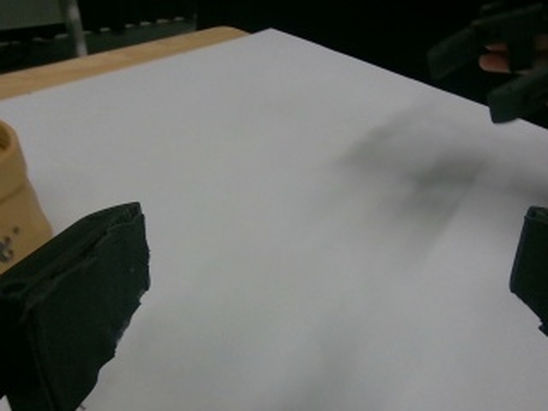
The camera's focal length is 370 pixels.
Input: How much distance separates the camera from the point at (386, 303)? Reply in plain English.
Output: I'd estimate 0.231 meters.
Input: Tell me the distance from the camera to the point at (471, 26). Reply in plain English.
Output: Depth: 0.283 meters.
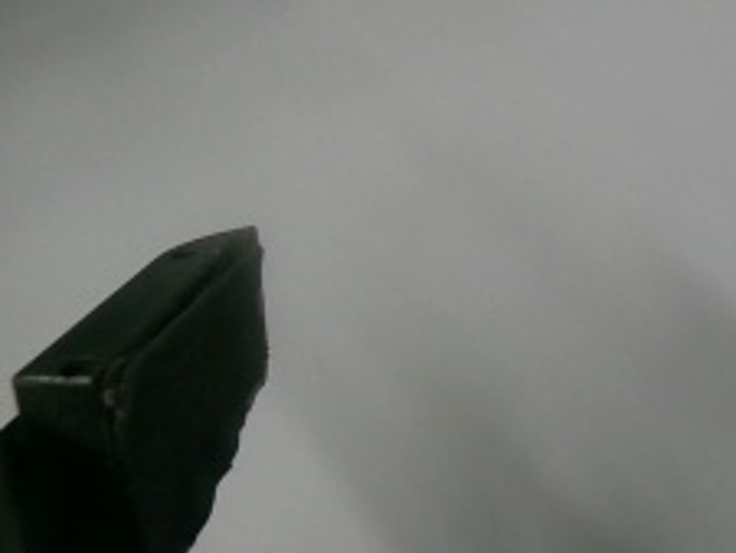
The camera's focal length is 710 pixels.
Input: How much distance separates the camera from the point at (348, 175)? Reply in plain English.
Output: I'd estimate 0.239 meters.
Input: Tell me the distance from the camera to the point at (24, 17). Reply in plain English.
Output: Depth: 0.313 meters.
